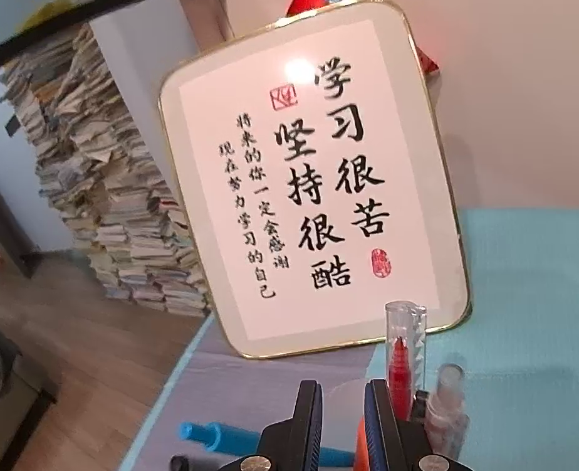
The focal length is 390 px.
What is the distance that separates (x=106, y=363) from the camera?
1.284 metres

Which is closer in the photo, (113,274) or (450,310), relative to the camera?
(450,310)

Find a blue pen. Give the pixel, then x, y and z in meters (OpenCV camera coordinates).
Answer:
(220,436), at (-0.024, 0.063, 0.110)

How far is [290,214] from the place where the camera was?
10.70 inches

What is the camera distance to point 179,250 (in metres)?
1.082

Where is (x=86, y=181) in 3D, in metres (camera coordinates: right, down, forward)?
(-0.657, -0.192, 1.123)

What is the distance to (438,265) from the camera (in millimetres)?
248

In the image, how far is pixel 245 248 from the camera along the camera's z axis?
11.28 inches

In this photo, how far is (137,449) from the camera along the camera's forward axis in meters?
0.267

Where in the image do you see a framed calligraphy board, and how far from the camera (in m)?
[315, 176], 0.262 m

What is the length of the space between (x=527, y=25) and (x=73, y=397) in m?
1.628

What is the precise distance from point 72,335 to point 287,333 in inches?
66.04

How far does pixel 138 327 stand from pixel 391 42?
140.3cm

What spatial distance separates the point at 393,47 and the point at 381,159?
7.9 cm

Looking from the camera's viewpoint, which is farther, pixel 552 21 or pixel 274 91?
pixel 552 21

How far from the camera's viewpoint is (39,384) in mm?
1188

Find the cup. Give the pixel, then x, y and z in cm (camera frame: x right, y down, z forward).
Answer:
[343, 408], at (3.4, 11.4, 23.5)

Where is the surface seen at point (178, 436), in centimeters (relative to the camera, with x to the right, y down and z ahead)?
(-9.3, 15.3, 26.6)

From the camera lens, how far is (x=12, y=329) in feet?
6.466

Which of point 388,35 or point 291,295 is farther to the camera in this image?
point 291,295
